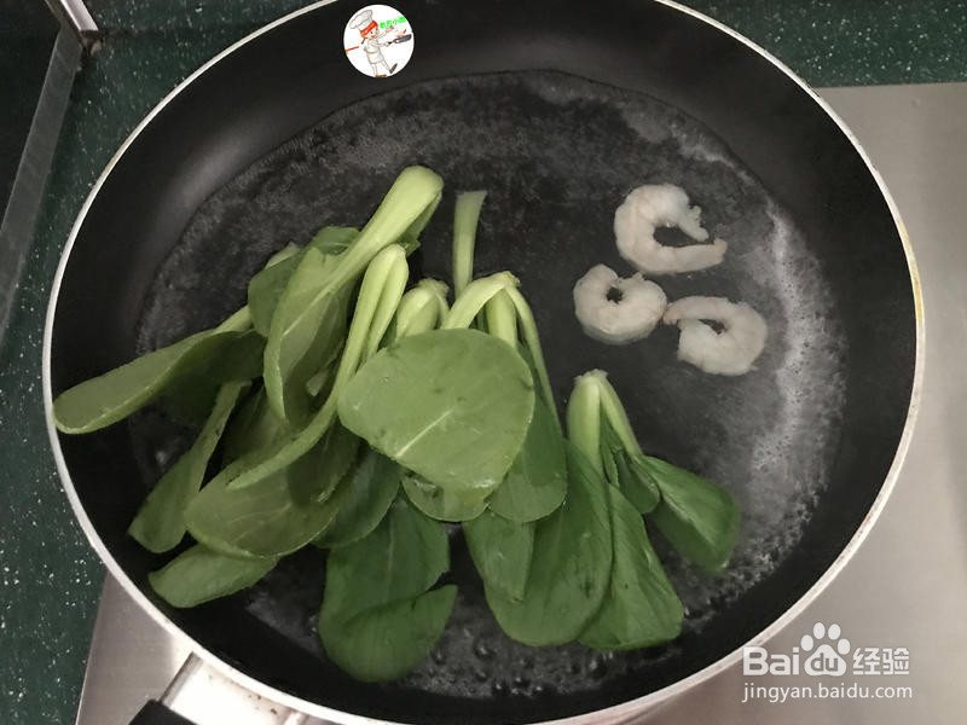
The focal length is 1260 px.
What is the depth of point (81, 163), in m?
0.49
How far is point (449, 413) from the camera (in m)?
0.34
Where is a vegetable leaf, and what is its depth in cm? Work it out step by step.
Pixel: (563, 564)
Edges: (534, 644), (597, 473)
Size in the image = sqrt((597 - 534)^2 + (644 - 473)^2) = 182 px
Physical size ≈ 5.4 cm
Depth = focal length * physical size / size in the image = 1260 * 5.4 / 182 = 37.4 cm
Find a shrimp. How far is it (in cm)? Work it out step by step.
Pixel: (656, 215)
Edges: (620, 206), (717, 264)
Size in the image = sqrt((717 - 620)^2 + (264 - 206)^2) = 113 px
Physical size ≈ 4.0 cm
Depth = focal length * physical size / size in the image = 1260 * 4.0 / 113 = 44.6 cm
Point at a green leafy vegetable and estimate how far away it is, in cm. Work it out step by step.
Pixel: (343, 373)
Edges: (242, 487), (404, 257)
Size in the image = sqrt((404 - 242)^2 + (487 - 257)^2) = 281 px
Physical size ≈ 8.2 cm
Depth = focal length * physical size / size in the image = 1260 * 8.2 / 281 = 36.8 cm
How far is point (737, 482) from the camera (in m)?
0.42
